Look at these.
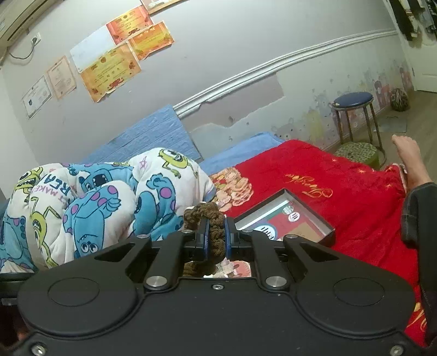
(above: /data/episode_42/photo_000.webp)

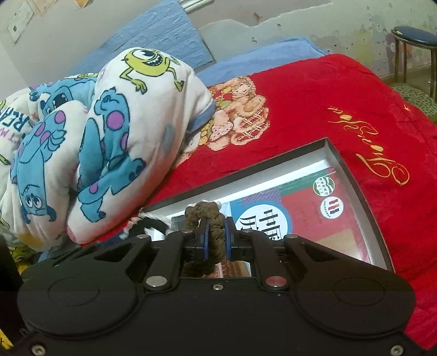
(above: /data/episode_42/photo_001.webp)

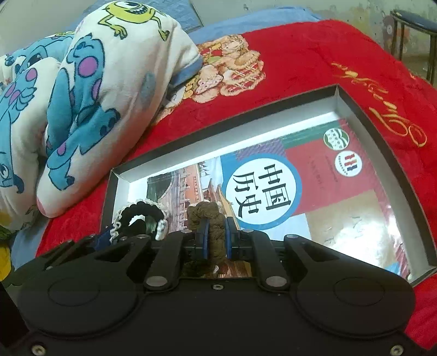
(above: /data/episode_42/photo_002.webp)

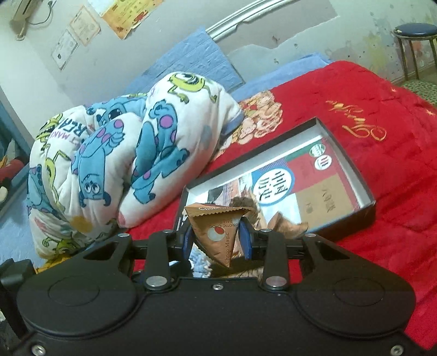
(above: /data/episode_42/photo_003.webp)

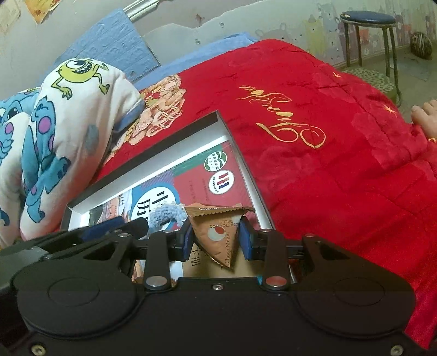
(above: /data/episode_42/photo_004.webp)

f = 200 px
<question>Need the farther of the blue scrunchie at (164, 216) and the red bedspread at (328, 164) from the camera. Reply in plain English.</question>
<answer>The blue scrunchie is the more distant one.</answer>
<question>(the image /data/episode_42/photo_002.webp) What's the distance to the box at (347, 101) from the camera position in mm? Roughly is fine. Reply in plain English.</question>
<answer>Approximately 181 millimeters.</answer>
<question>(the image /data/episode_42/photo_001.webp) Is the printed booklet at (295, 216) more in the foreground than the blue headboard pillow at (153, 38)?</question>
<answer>yes</answer>
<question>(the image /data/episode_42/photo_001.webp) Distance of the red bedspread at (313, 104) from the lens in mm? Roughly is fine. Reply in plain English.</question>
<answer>Close to 353 millimeters.</answer>
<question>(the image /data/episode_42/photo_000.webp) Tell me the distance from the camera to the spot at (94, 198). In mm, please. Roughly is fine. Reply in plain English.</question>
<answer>Around 554 millimeters.</answer>
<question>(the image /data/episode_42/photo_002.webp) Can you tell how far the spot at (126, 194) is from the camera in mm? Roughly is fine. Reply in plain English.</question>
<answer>The depth is 273 millimeters.</answer>
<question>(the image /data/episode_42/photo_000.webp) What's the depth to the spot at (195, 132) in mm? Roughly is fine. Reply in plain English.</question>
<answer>It's 1272 millimeters away.</answer>
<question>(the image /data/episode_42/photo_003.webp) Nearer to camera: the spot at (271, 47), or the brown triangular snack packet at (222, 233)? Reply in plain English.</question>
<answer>I'd say the brown triangular snack packet at (222, 233).</answer>
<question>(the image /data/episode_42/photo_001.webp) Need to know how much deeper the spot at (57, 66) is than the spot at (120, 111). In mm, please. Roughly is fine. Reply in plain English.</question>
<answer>493 millimeters.</answer>
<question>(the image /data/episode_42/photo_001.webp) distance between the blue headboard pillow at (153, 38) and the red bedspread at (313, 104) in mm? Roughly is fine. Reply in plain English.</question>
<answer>~848 millimeters</answer>
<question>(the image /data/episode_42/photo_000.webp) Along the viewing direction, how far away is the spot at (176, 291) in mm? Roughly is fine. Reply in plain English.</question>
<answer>Looks like 52 millimeters.</answer>
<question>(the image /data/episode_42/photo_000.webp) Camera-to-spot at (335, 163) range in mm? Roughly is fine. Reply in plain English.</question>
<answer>Roughly 590 millimeters.</answer>
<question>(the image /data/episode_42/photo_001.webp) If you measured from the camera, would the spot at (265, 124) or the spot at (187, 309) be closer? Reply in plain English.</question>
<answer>The spot at (187, 309) is closer to the camera.</answer>
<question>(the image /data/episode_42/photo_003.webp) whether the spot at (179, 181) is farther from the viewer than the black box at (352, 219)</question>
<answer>yes</answer>
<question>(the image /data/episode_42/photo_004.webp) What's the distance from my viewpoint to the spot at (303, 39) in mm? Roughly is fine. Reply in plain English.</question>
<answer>The depth is 898 millimeters.</answer>
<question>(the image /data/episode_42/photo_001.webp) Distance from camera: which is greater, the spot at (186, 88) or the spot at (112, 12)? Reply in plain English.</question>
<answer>The spot at (112, 12) lies farther out.</answer>
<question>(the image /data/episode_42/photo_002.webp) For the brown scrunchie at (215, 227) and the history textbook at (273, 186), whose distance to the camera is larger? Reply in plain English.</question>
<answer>The history textbook is further.</answer>
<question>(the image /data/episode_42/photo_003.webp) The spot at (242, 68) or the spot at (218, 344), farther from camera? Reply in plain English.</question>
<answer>The spot at (242, 68), it's more distant.</answer>
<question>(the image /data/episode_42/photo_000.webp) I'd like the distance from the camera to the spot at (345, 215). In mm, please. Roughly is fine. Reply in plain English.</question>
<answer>Around 376 millimeters.</answer>
